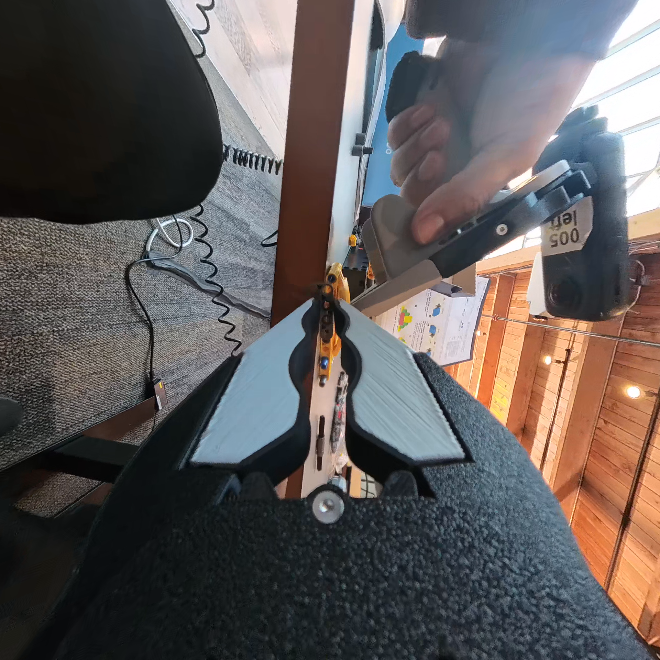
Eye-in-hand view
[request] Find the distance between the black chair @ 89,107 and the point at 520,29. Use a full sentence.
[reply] Measured point to point, the black chair @ 89,107 and the point at 520,29 are 18.8 cm apart.
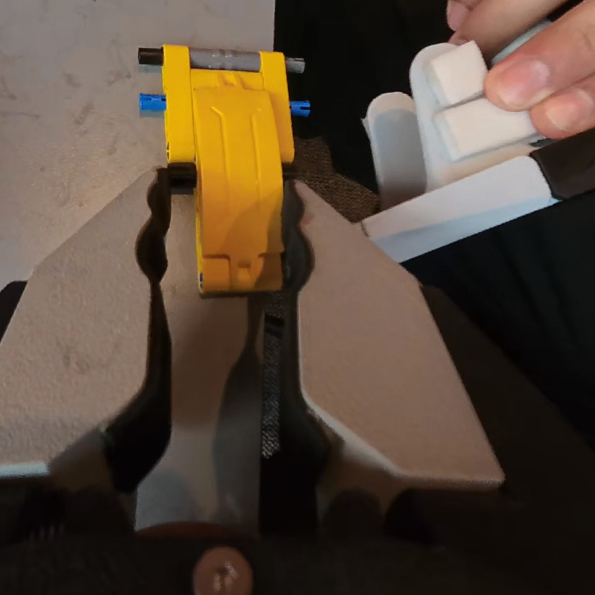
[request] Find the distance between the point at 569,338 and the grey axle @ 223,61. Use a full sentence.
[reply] Measured point to point, the point at 569,338 and the grey axle @ 223,61 are 29.5 cm apart.
